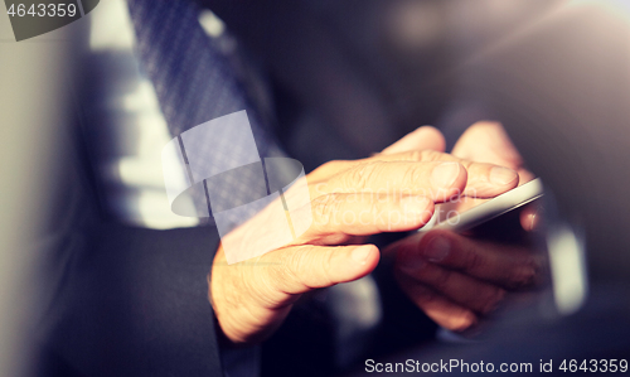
The smartphone has a depth from the camera of 25.6 cm.
